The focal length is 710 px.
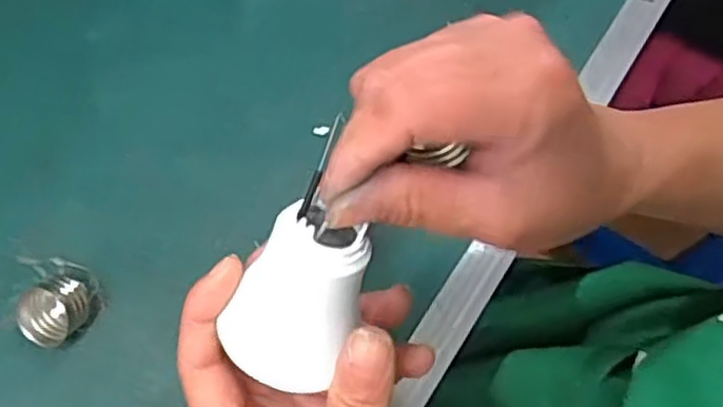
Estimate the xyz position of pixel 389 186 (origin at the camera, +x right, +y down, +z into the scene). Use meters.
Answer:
(0.007, -0.006, 0.219)

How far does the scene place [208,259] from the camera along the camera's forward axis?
0.336 meters

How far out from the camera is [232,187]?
0.350m

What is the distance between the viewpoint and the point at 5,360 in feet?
1.013

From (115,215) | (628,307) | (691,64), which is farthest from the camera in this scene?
(691,64)

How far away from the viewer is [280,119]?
0.366 meters

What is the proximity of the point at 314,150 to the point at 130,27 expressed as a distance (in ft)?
0.409

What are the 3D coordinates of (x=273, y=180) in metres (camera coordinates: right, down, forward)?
(-0.045, -0.012, 0.352)

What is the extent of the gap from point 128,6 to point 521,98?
0.260 metres

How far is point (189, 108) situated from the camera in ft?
1.186

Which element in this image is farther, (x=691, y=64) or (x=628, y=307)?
(x=691, y=64)

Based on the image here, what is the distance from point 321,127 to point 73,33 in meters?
0.146

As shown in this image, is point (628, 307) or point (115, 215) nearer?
point (115, 215)

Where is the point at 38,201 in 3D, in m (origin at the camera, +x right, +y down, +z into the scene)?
(-0.156, -0.001, 0.330)

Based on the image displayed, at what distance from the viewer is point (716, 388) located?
258 mm

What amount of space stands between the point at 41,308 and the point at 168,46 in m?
0.151

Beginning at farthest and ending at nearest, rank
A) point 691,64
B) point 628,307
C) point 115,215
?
point 691,64
point 628,307
point 115,215

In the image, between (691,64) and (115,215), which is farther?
(691,64)

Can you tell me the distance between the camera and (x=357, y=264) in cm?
22.9

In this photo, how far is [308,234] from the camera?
22.3 centimetres

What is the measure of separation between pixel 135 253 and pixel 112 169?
0.045 metres

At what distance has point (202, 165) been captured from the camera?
0.351m

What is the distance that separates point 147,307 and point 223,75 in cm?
12.7
